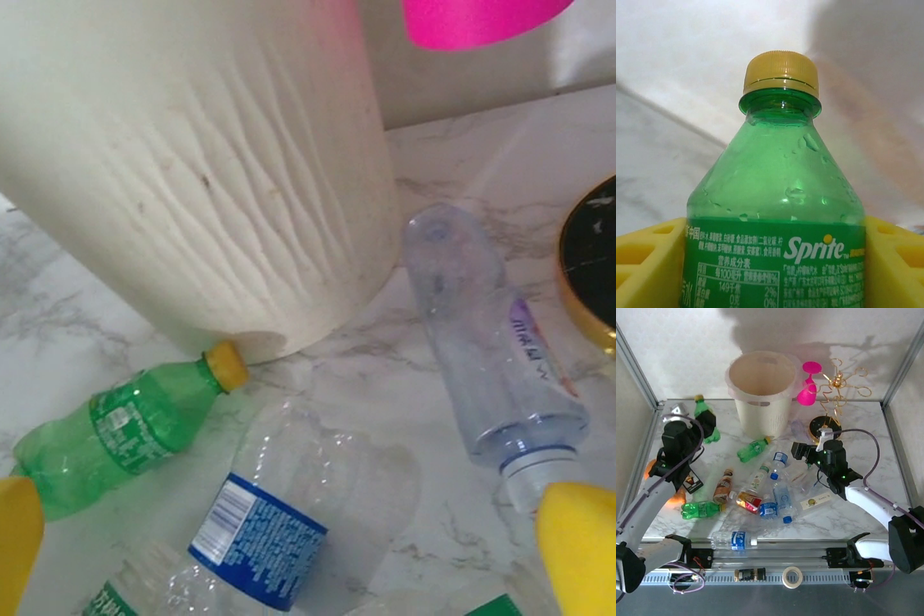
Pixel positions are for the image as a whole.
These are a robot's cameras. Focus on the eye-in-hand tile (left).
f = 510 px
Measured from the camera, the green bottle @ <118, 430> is 29.9 centimetres away.
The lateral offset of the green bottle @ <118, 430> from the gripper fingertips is 10.2 centimetres left.
